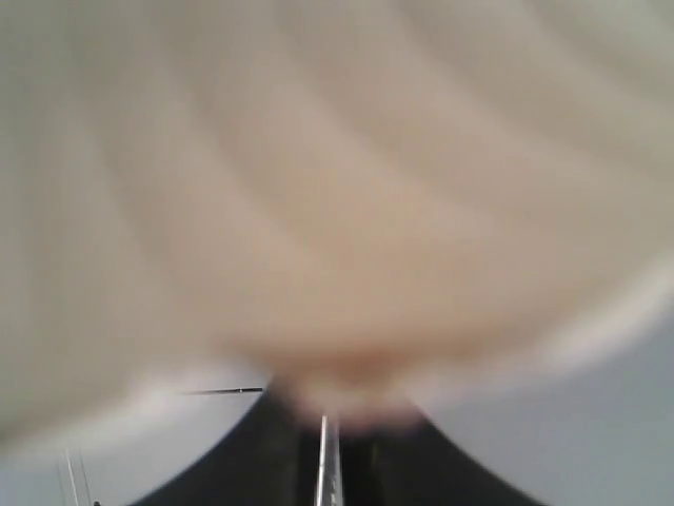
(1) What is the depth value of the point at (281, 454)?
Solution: Roughly 7.1 cm.
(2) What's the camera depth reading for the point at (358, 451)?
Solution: Estimated at 7.1 cm.
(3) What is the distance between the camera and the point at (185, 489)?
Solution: I'd say 6.2 cm.
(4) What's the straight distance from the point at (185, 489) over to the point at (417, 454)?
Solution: It comes to 3.0 cm.
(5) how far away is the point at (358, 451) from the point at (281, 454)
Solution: It comes to 1.0 cm.
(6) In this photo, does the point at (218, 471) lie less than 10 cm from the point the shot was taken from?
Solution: yes
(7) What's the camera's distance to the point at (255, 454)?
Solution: The depth is 7.0 cm.
